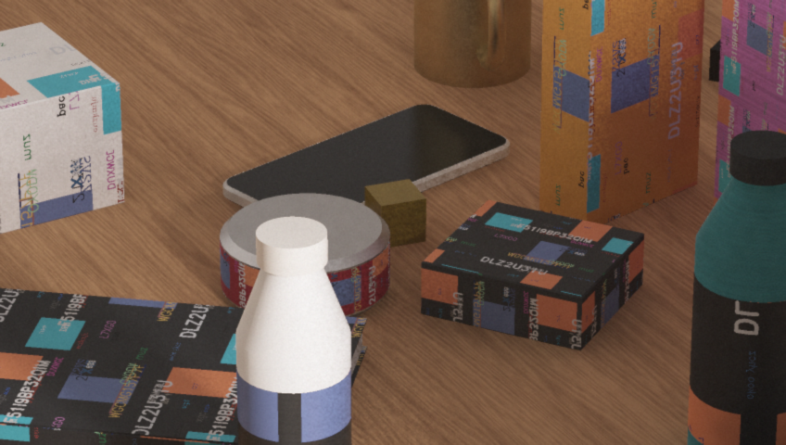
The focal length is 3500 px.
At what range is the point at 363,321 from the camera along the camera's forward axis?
1.694m

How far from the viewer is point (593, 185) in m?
1.806

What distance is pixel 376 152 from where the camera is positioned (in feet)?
6.177

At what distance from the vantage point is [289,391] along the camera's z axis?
1.472 metres

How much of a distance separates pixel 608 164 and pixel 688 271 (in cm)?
7.4

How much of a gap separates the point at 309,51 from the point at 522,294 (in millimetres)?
367

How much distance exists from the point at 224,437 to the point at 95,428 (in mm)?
60

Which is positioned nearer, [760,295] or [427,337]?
[760,295]

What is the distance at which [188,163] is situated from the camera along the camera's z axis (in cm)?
189.0

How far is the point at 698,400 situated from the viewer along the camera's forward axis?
1.585 meters

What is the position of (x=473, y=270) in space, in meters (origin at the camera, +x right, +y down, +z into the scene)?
(0.039, 0.023, 1.712)

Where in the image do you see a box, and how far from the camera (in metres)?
(532, 274), 1.707 metres

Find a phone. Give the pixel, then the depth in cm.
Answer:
(376, 158), 187.7 cm

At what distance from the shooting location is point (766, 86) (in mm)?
1739

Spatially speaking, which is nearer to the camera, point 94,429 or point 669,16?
point 94,429

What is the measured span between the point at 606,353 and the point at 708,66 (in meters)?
0.351

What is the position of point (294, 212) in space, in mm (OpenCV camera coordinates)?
(-50, -5, 1758)

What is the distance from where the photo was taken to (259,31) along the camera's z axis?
6.728ft

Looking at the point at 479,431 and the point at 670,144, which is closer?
the point at 479,431
